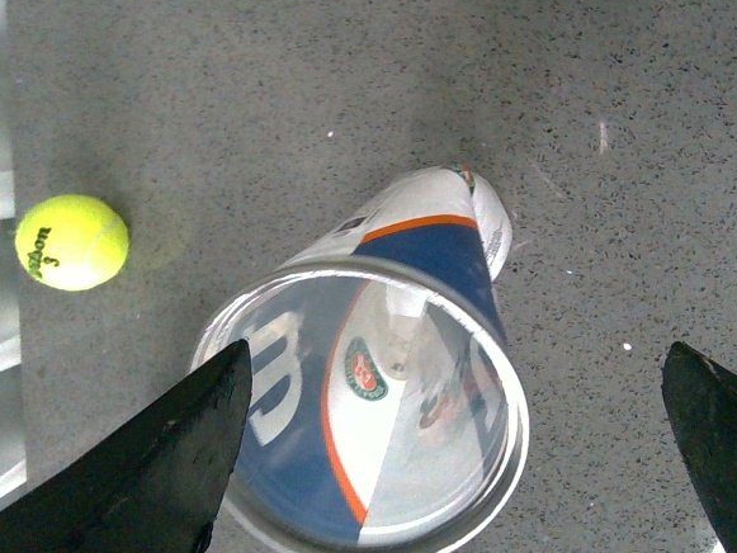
### Report the distance the yellow-green ball lies ahead of the fingertips along the gripper's heading. [m]
~0.226 metres

### Give the lateral move that would center the gripper on the yellow-green ball. [m]
Left: 0.238 metres

